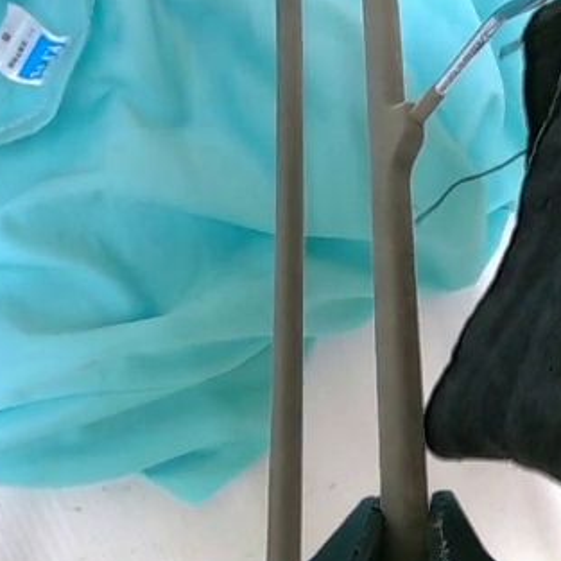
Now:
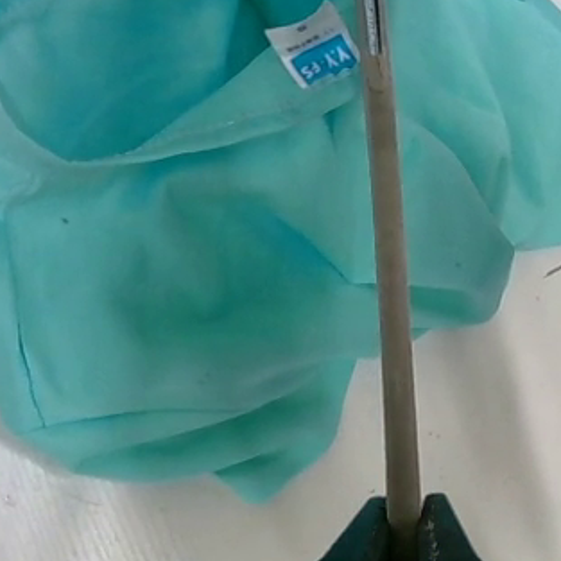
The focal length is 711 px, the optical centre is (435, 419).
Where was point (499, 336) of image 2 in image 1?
hidden
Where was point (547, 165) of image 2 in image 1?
hidden
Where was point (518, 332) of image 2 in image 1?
hidden
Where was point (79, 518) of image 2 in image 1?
out of view
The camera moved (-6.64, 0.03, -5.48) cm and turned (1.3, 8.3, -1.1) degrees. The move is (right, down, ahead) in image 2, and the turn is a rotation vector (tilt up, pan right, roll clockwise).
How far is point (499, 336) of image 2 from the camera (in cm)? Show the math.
Match in image 1: hidden, so can't triangulate
Estimated depth ≈ 47.5 cm
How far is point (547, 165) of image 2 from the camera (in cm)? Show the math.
Match in image 1: hidden, so can't triangulate
Estimated depth ≈ 46.7 cm
